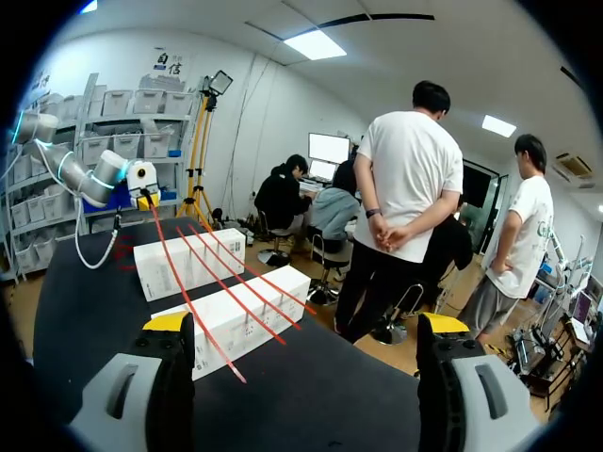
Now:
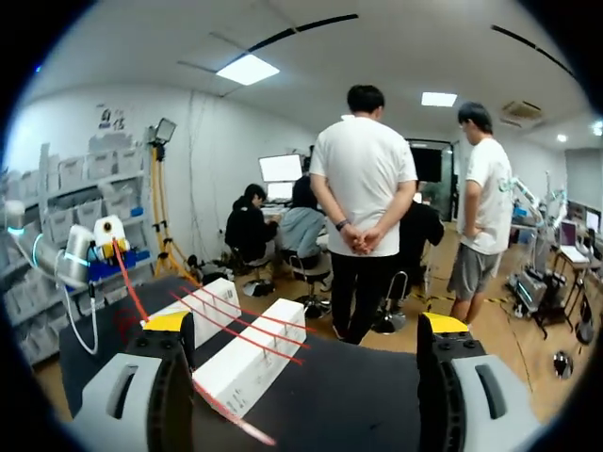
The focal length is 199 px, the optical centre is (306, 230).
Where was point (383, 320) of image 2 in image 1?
[385, 329]
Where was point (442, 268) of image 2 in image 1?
[456, 298]
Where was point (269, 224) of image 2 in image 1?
[303, 198]
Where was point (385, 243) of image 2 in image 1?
[411, 246]
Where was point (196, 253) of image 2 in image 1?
[223, 208]
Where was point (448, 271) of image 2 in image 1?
[462, 302]
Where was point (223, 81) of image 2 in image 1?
[289, 51]
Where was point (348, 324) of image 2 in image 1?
[349, 320]
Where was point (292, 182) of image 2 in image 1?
[336, 164]
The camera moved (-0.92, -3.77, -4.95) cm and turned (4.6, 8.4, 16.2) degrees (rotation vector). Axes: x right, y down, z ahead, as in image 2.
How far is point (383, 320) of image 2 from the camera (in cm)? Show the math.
Same point in image 1: (385, 329)
Lens distortion: too large to triangulate
Depth ≈ 143.6 cm
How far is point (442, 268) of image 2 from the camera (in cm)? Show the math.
Same point in image 1: (456, 298)
Lens distortion: too large to triangulate
Depth ≈ 224.4 cm
